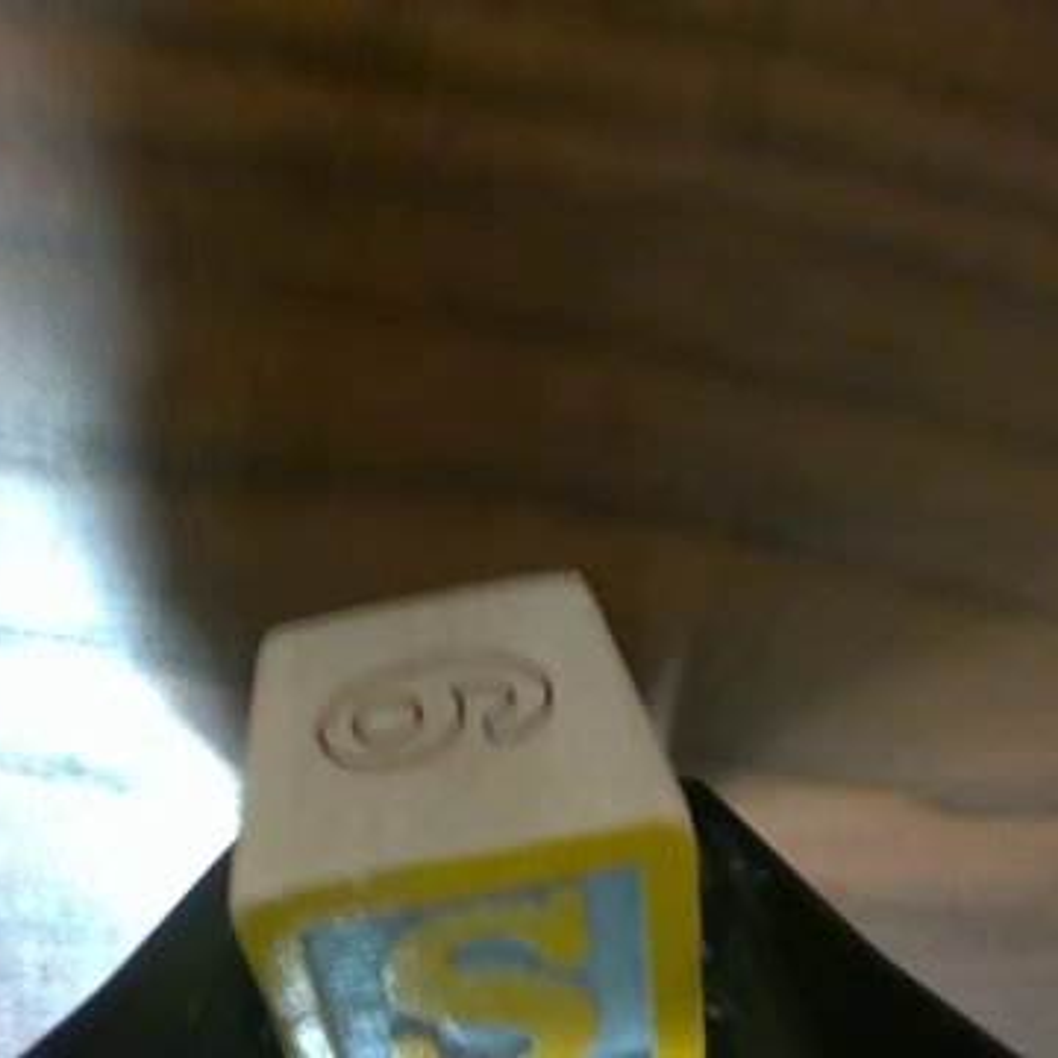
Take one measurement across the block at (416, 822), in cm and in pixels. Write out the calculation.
Physical span ~ 3.1 cm
Edge pixels: (243, 828), (686, 813)
Span in the image = sqrt((686 - 243)**2 + (828 - 813)**2) = 443 px
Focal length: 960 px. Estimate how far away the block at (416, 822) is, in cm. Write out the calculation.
Distance = focal length * physical span / span in the image = 960 * 3.1 / 443 = 6.7 cm
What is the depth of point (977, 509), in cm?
9.0
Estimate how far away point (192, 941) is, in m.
0.07
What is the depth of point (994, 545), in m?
0.09
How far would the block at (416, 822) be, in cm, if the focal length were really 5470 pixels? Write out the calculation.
Distance = focal length * physical span / span in the image = 5470 * 3.1 / 443 = 38.3 cm
